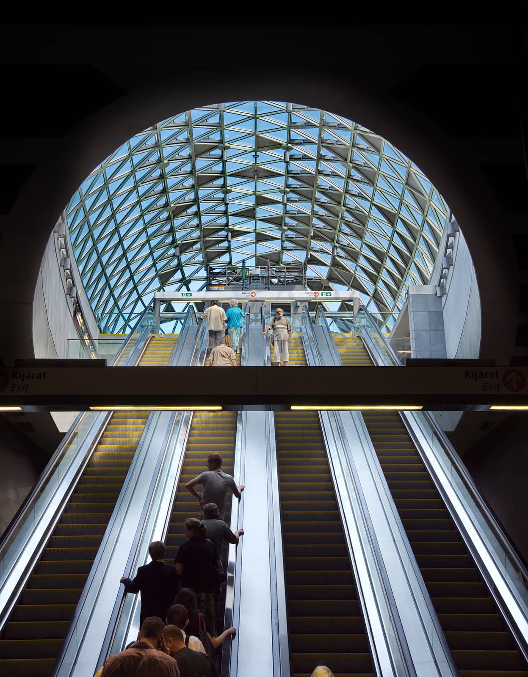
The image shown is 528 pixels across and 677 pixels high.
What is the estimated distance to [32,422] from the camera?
1480 cm

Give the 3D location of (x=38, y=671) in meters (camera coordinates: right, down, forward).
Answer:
(-2.53, 3.73, 7.30)

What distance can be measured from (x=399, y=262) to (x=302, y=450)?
94.9 ft

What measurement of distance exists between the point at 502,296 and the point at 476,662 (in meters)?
5.90

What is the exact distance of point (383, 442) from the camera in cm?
1282

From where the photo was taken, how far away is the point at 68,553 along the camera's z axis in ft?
31.0

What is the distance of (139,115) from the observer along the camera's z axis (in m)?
9.59

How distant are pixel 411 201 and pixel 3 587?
2890 cm

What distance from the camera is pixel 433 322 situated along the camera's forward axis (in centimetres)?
2280

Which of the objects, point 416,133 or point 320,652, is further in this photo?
point 416,133

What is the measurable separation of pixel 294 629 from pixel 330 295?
79.6 ft

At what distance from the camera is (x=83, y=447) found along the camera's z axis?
38.6 ft

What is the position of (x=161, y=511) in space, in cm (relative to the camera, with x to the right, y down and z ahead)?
(-152, 258, 970)

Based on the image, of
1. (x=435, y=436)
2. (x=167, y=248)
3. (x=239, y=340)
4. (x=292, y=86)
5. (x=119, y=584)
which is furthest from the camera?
(x=167, y=248)

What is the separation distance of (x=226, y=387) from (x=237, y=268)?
3910 centimetres

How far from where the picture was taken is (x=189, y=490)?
9.02 metres

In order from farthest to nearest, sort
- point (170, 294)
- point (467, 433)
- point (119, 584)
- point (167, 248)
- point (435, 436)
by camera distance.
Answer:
point (167, 248), point (170, 294), point (467, 433), point (435, 436), point (119, 584)

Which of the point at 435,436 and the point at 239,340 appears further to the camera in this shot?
the point at 239,340

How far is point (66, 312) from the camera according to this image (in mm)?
20594

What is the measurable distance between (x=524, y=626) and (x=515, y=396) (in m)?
2.74

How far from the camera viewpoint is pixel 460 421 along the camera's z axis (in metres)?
14.1

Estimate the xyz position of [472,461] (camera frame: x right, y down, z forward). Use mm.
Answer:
(5245, 3097, 16391)

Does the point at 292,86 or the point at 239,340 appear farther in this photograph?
the point at 239,340
